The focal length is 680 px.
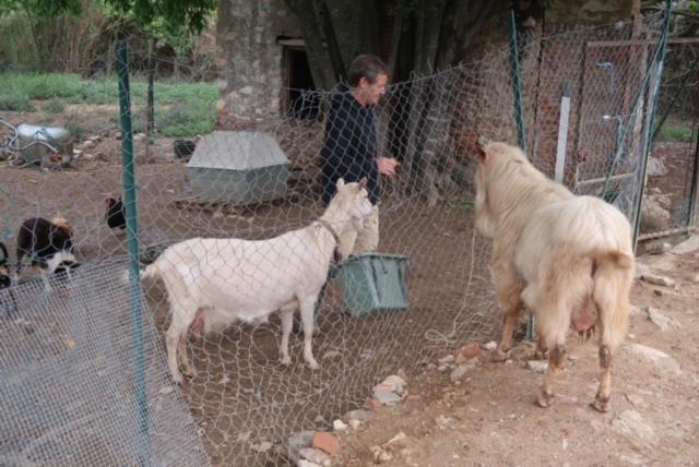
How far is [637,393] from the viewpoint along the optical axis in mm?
3930

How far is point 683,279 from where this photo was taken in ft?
19.2

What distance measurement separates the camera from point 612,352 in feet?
11.9

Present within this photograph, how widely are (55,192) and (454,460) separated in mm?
7561

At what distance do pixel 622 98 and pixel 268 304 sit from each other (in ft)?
19.3

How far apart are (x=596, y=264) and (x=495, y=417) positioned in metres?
0.99

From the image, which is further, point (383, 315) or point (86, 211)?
point (86, 211)

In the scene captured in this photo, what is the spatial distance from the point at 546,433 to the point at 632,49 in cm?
592

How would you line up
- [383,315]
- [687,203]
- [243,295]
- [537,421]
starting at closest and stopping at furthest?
[537,421] → [243,295] → [383,315] → [687,203]

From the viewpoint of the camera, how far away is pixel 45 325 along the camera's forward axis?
3180mm

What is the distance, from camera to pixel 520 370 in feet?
13.9

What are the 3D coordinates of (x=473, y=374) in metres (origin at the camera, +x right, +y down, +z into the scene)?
(0.77, 0.88, 4.24)

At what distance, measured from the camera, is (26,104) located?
48.4 feet

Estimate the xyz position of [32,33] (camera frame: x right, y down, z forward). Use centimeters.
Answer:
(-897, -567, 1922)

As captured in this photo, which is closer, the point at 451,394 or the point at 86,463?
the point at 86,463

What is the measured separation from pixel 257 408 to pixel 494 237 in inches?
73.4

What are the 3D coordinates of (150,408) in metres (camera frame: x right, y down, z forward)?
(-0.95, 0.84, 3.26)

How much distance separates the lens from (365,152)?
4.57m

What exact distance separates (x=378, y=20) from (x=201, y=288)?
6.16m

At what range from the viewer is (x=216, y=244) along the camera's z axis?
4238 millimetres

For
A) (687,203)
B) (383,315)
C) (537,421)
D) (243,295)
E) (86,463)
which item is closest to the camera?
(86,463)

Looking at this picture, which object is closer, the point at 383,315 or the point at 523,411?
the point at 523,411

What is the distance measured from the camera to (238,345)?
4945 mm
